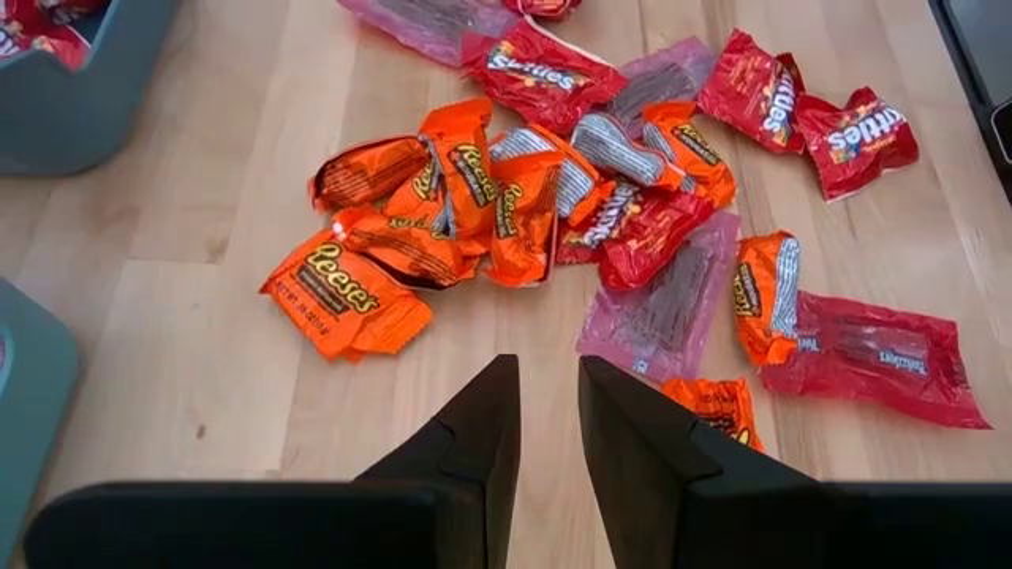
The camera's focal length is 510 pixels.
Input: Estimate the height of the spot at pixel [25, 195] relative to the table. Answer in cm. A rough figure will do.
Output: 0 cm
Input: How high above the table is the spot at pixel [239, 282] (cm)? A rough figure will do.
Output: 0 cm
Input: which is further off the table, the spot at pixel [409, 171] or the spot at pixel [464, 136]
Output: the spot at pixel [464, 136]
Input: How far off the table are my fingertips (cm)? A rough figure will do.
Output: 14 cm
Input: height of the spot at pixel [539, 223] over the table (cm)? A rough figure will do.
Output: 2 cm
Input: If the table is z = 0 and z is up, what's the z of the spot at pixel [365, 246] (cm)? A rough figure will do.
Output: 2 cm
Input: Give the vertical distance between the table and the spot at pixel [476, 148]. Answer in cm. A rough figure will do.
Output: 4 cm
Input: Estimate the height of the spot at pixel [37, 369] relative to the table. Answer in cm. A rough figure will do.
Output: 4 cm
